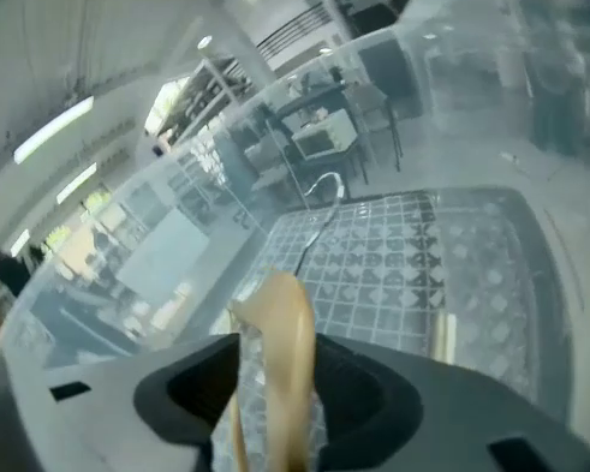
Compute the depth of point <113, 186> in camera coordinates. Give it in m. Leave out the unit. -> 3.47
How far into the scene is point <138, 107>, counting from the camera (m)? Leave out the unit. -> 2.43
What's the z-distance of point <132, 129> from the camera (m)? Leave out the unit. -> 2.93
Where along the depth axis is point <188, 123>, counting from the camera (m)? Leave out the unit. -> 2.19
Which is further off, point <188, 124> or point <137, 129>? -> point <137, 129>
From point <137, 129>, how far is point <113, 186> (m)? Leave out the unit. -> 1.75
